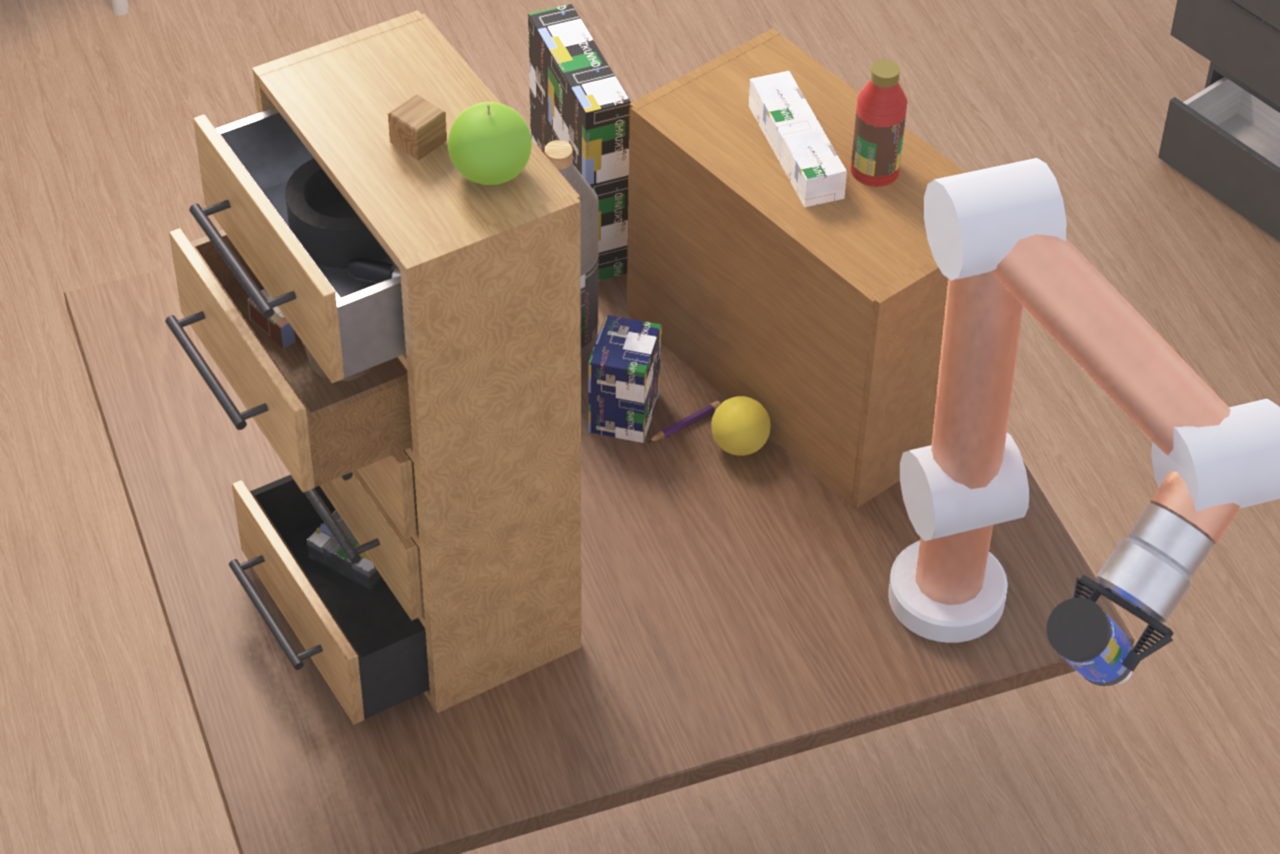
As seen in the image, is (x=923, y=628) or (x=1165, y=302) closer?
(x=923, y=628)

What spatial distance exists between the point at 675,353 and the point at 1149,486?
1203mm

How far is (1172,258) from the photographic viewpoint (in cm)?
442.5

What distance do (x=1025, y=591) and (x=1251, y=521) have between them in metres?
1.23

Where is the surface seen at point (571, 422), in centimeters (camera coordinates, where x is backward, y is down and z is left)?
(-258.5, -0.4, 6.6)

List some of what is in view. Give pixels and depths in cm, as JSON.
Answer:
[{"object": "bottle", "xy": [1089, 641], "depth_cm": 241.7}, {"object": "cube", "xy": [417, 127], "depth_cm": 239.1}]

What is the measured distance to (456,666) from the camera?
275.1 cm

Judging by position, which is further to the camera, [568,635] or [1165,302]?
[1165,302]

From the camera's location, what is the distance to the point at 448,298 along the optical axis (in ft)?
7.79

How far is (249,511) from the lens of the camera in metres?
2.81

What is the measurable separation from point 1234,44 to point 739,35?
3.112ft

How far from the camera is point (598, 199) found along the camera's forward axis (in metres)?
3.13

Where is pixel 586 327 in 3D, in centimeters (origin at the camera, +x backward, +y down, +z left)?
(-307.9, -11.4, 6.1)

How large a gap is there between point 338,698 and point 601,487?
0.41 meters

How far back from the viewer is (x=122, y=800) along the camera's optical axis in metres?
3.66

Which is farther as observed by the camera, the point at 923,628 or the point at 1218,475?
the point at 923,628

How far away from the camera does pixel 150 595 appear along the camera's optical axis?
12.822 feet

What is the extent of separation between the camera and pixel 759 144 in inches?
114.94
